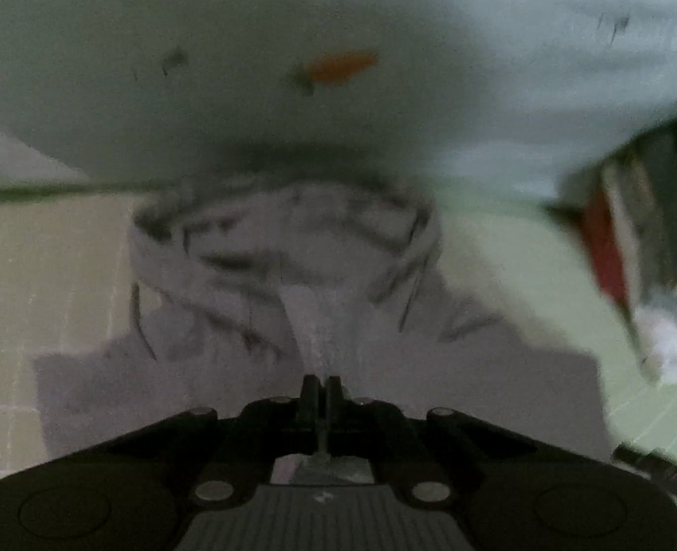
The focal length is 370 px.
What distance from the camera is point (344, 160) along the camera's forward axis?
0.37 m

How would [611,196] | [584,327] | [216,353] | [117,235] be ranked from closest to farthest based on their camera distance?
[216,353] < [117,235] < [584,327] < [611,196]

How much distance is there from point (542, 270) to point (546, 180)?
143 millimetres

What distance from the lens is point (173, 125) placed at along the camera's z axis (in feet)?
0.90

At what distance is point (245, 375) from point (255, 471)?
0.536ft

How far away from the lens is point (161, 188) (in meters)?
0.32

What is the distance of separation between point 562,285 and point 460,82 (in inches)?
10.78

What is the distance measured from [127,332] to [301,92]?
0.748 feet

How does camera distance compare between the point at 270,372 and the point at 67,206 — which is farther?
the point at 67,206

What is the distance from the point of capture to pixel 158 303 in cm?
24.1

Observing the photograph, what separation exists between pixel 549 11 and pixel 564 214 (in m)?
0.39

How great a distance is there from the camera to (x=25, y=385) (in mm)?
172

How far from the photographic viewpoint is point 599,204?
1.513ft

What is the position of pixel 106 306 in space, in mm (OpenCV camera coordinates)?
(-173, 22, 232)

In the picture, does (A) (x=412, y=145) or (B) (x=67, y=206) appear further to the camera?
(A) (x=412, y=145)

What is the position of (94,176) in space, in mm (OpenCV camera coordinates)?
(-241, -100, 292)

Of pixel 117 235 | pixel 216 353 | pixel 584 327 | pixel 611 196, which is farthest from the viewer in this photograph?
pixel 611 196

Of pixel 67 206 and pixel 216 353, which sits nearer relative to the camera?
pixel 216 353

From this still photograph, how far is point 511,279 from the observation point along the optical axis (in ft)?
1.23

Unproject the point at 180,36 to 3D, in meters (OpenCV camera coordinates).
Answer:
(-0.110, -0.171, 0.199)

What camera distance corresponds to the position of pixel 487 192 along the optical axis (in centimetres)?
46.8

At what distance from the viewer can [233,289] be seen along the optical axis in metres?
0.24

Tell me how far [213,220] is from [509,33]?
1.002 ft
